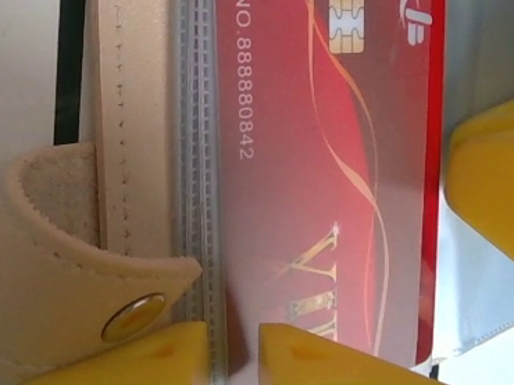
Question: does the gripper need to shift left to line up with the red card at <325, 159>
Answer: No

Question: How far must the jaws travel forward to reach the level of the red card at <325, 159>?
Answer: About 21 mm

Question: Measure how far the red card at <325, 159> sits above or below the gripper's centerline in the wrist view.
Answer: Up by 25 mm

